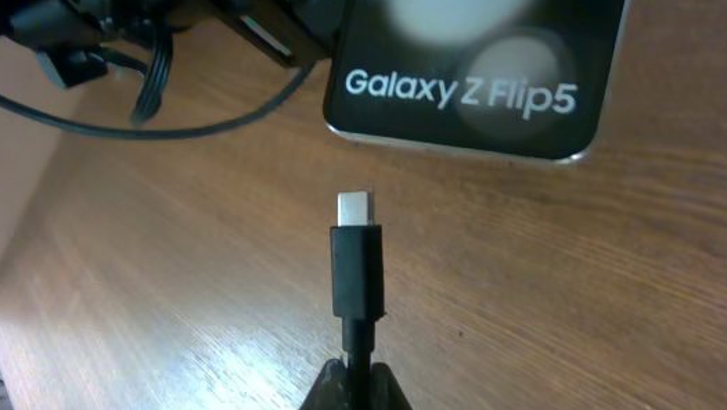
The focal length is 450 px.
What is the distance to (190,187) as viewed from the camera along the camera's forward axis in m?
0.411

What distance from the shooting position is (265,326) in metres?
0.299

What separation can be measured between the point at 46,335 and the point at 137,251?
17.4cm

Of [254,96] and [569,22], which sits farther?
[254,96]

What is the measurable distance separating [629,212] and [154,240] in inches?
15.12

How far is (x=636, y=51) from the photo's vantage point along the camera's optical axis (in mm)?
220

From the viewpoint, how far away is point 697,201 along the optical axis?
18.4cm

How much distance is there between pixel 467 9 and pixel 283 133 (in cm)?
25.7

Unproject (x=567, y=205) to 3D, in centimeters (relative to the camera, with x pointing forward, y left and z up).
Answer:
(21.4, -9.7, 0.0)

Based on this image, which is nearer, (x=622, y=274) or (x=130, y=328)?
(x=622, y=274)

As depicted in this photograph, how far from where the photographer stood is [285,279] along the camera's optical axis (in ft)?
0.993

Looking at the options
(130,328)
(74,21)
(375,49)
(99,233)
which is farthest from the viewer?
(99,233)

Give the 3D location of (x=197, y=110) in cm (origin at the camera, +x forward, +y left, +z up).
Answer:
(45.1, 16.6, 9.4)

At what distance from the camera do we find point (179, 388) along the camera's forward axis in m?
0.328

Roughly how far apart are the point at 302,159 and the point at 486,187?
5.78 inches

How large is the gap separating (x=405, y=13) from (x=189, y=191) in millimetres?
336

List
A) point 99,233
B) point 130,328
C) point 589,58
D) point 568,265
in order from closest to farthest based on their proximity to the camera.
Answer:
point 589,58
point 568,265
point 130,328
point 99,233

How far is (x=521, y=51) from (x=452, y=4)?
0.023 meters

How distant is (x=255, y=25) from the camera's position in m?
0.160

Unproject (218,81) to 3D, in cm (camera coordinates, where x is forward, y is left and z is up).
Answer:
(44.6, 14.3, 12.2)

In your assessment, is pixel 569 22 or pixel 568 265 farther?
pixel 568 265

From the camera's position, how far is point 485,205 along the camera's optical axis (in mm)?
238

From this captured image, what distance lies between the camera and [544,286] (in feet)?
0.679
